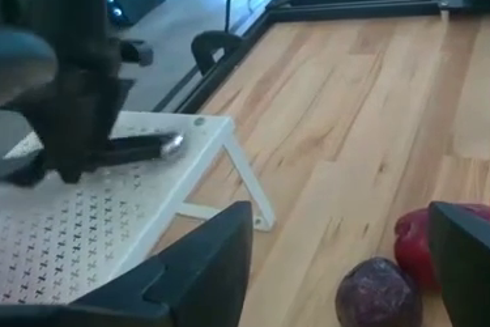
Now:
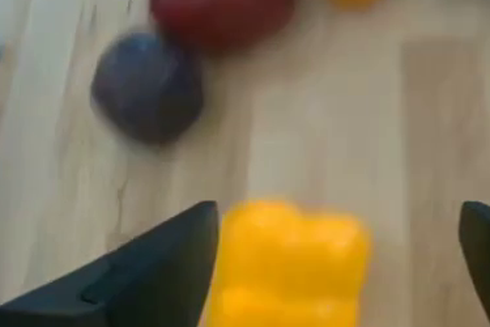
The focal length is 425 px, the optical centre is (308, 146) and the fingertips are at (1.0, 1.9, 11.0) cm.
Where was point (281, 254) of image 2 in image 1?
out of view
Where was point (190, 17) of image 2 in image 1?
[424, 263]
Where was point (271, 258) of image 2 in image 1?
out of view
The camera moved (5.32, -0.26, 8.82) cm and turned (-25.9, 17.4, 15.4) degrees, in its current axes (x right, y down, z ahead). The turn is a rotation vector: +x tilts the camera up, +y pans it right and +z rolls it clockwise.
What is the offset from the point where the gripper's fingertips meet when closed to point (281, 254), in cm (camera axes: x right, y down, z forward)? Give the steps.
Same point in image 1: out of view, so can't triangulate
Depth ≈ 16.4 cm
Right of the camera = (x - centre x) * depth / focal length = (281 - 308) * 16.4 / 425 = -1.0 cm
Down from the camera = (y - centre y) * depth / focal length = (254 - 146) * 16.4 / 425 = 4.2 cm
From the fingertips = (right, down, depth) - fingertips = (-1.0, 4.2, 16.4) - (1.0, 1.9, 11.0) = (-2.0, 2.3, 5.4) cm
Would the fingertips close on that exact spot? no
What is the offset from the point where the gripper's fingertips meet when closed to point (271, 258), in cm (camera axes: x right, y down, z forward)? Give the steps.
Same point in image 1: out of view, so can't triangulate
Depth ≈ 16.3 cm
Right of the camera = (x - centre x) * depth / focal length = (271 - 308) * 16.3 / 425 = -1.4 cm
Down from the camera = (y - centre y) * depth / focal length = (258 - 146) * 16.3 / 425 = 4.3 cm
From the fingertips = (right, down, depth) - fingertips = (-1.4, 4.3, 16.3) - (1.0, 1.9, 11.0) = (-2.4, 2.4, 5.3) cm
Would the fingertips close on that exact spot? no
